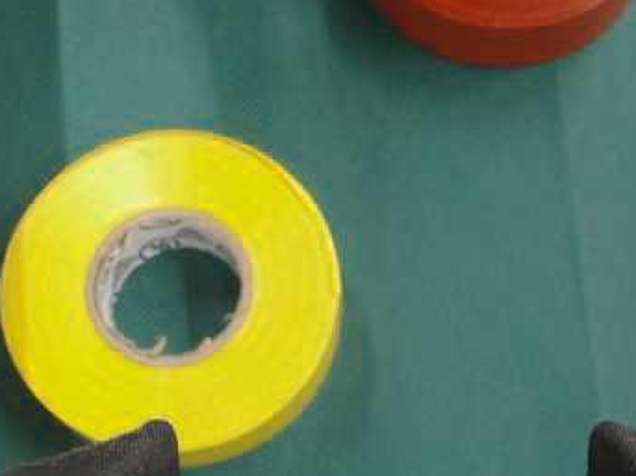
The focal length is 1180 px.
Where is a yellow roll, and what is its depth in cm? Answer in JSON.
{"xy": [152, 189], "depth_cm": 26.0}
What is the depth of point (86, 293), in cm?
25.5
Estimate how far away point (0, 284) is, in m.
0.255
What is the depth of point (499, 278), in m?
0.273
